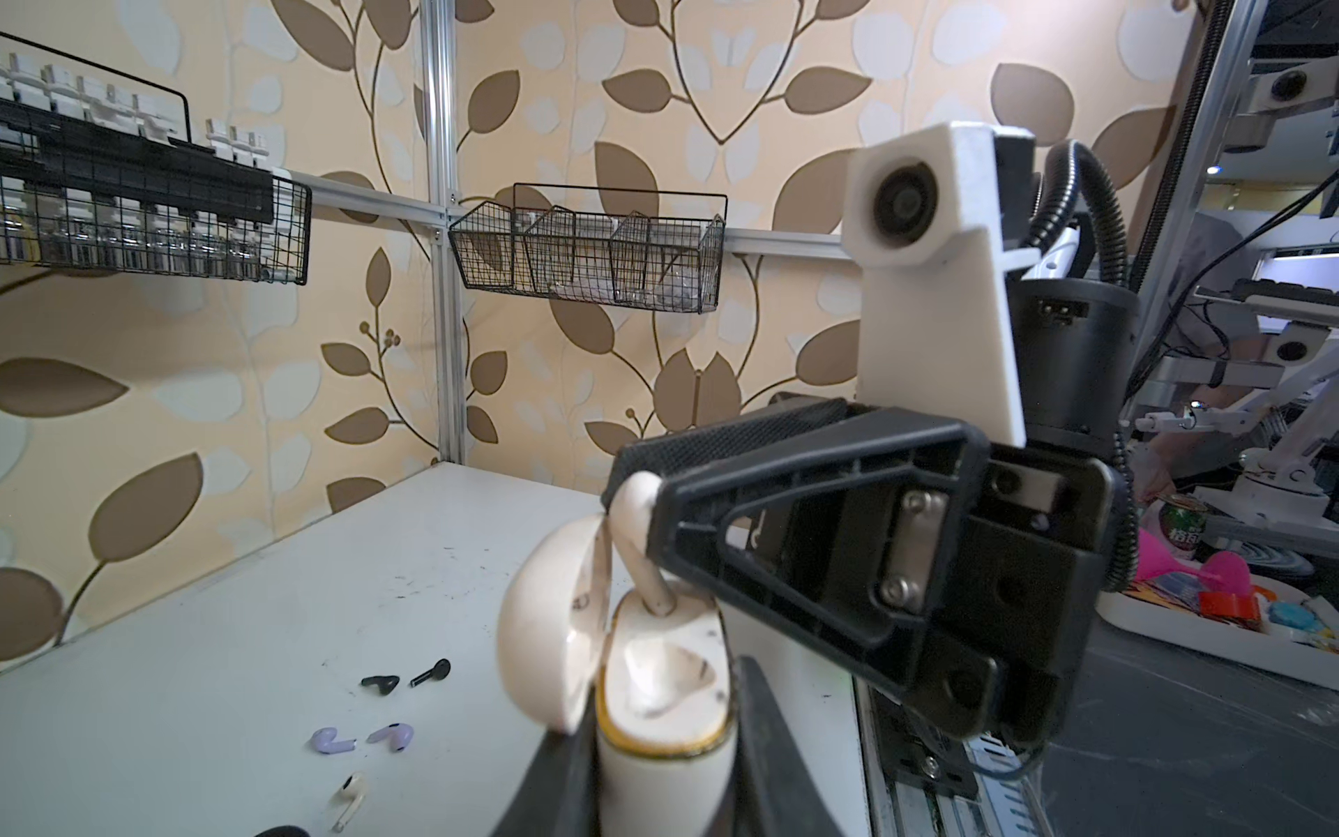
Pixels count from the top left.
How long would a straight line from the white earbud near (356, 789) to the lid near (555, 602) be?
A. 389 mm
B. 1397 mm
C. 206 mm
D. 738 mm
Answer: A
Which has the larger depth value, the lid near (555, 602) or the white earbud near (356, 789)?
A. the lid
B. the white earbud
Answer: B
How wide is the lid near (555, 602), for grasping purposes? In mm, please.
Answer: 18 mm.
